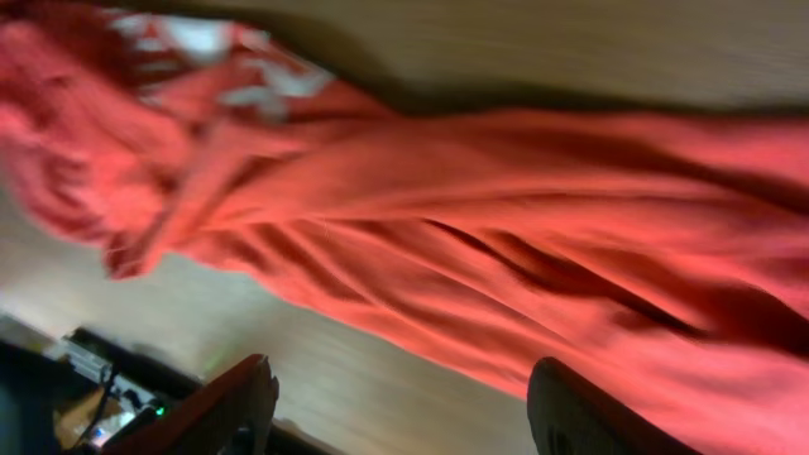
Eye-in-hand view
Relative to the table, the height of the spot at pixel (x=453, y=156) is 2.0 cm.
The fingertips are 14.0 cm off the table.
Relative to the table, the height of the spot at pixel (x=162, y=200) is 4.0 cm.
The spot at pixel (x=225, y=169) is 4.0 cm above the table.
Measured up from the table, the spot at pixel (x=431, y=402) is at 0.0 cm.
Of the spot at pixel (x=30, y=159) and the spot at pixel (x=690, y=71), the spot at pixel (x=30, y=159) is higher.
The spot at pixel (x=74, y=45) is 3.7 cm above the table.
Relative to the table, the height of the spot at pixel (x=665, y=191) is 1.6 cm.
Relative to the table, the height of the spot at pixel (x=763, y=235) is 1.7 cm.
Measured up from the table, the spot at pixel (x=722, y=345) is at 2.7 cm.
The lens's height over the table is 20.2 cm.
